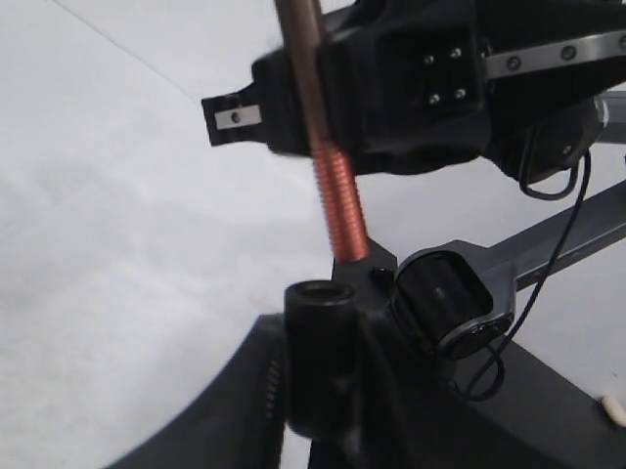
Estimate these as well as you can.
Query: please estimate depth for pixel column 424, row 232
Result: Approx. 0.78m
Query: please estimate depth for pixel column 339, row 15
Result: Approx. 0.16m
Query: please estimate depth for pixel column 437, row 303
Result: Approx. 0.44m
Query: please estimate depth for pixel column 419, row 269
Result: Approx. 0.47m
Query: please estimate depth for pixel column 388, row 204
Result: Approx. 0.76m
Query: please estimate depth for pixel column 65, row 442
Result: Approx. 0.29m
